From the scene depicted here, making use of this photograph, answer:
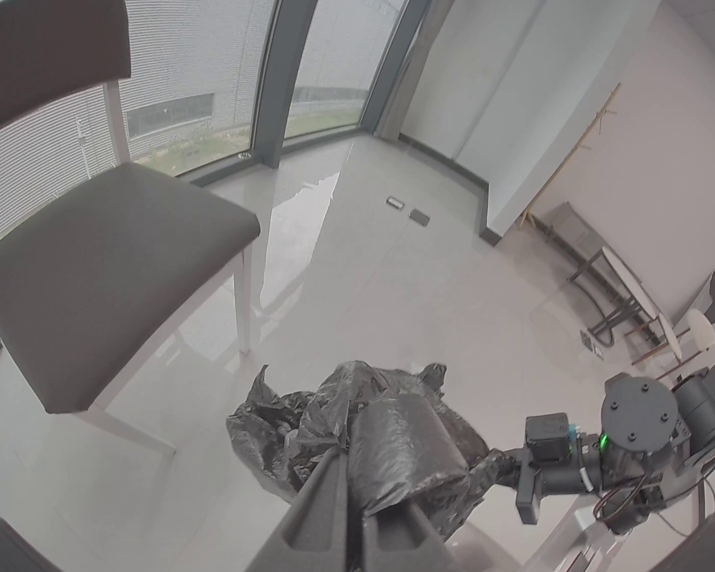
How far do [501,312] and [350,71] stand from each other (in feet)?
6.378

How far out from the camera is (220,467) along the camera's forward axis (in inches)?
18.59

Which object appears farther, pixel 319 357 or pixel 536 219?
pixel 536 219

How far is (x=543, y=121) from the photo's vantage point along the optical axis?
156.5 centimetres

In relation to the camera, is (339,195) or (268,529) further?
(339,195)

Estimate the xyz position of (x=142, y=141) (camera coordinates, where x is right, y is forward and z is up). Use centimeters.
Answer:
(-79.1, 74.3, 56.5)

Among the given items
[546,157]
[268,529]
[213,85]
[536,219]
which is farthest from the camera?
[536,219]

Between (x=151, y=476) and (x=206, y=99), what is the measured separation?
4.387 ft

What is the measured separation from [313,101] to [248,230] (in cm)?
164.8

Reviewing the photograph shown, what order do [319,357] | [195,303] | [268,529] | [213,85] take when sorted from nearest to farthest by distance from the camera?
[195,303]
[268,529]
[319,357]
[213,85]

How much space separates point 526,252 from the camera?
1.913m

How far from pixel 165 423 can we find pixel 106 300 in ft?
1.483

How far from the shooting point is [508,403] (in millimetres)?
880

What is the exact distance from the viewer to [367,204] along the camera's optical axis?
4.752 ft

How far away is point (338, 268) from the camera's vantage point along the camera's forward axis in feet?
3.379

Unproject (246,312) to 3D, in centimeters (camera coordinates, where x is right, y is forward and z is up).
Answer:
(-24.7, 55.4, -5.7)

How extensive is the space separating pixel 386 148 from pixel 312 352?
2.168 meters

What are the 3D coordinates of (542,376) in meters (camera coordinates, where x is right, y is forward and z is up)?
(0.886, 1.053, -0.408)

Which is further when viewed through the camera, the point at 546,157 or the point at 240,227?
the point at 546,157

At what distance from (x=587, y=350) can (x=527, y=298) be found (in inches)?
24.03

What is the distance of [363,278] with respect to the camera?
1046mm

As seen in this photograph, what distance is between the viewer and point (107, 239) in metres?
0.265

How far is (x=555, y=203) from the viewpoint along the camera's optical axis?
7.536ft
